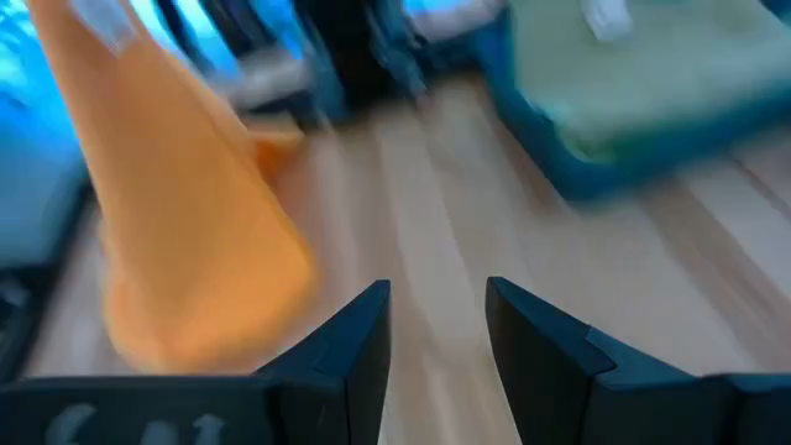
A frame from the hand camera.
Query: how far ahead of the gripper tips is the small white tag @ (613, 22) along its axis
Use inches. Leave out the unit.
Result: 12.6
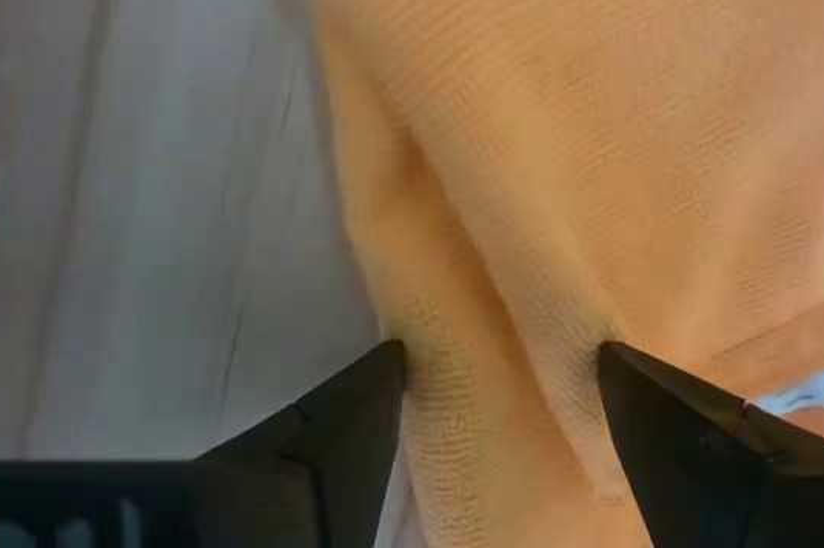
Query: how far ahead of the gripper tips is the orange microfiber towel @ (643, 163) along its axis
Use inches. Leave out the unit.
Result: 1.2
